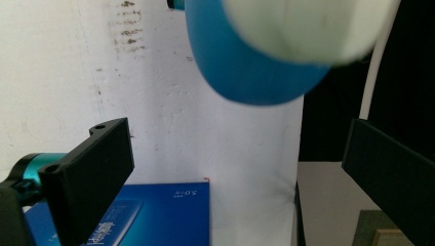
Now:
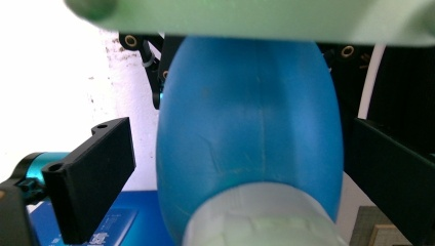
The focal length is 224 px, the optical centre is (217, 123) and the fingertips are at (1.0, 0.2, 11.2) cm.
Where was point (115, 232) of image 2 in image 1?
[121, 221]
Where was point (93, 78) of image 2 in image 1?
[101, 70]
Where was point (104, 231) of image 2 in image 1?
[109, 220]
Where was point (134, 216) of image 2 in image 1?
[140, 208]
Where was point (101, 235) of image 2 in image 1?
[106, 224]
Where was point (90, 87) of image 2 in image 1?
[98, 79]
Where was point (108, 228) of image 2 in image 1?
[113, 217]
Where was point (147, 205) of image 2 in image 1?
[152, 197]
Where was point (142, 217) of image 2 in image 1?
[147, 209]
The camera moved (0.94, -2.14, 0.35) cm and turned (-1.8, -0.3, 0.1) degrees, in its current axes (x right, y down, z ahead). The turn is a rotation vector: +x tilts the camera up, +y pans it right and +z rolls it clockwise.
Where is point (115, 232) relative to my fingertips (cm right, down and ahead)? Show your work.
In image 1: (121, 221)
Lens distortion: small
Corrected for the turn = (121, 221) rotated by (1.8, 0.3, -0.1) degrees = (124, 213)
Shift in y = 213 - 232 = -19 px
Pixels from centre = 213 - 123 = 90 px
Depth = (focal length * move down - pixels from centre * move ahead) / shift = (224 * (-2.14) - 90 * 0.35) / (-19) = (-479.36 - 31.5) / (-19) = -510.86 / (-19) = 26.9 cm
Right of the camera ≈ -12.4 cm
Down from the camera ≈ 13.2 cm
Offset = (right, down, depth) - fingertips = (-12.4, 13.2, 26.9) - (1.0, 0.2, 11.2) = (-13.4, 13.0, 15.7) cm
Would the fingertips close on that exact spot? no
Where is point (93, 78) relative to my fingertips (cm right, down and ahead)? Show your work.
In image 1: (101, 70)
Lens distortion: small
Corrected for the turn = (101, 70) rotated by (1.8, 0.3, -0.1) degrees = (101, 63)
Shift in y = 63 - 78 = -15 px
Pixels from centre = 63 - 123 = -60 px
Depth = (focal length * move down - pixels from centre * move ahead) / shift = (224 * (-2.14) - (-60) * 0.35) / (-15) = (-479.36 - (-21)) / (-15) = -458.36 / (-15) = 30.6 cm
Right of the camera ≈ -17.2 cm
Down from the camera ≈ -6.2 cm
Offset = (right, down, depth) - fingertips = (-17.2, -6.2, 30.6) - (1.0, 0.2, 11.2) = (-18.2, -6.4, 19.4) cm
Would the fingertips close on that exact spot? no
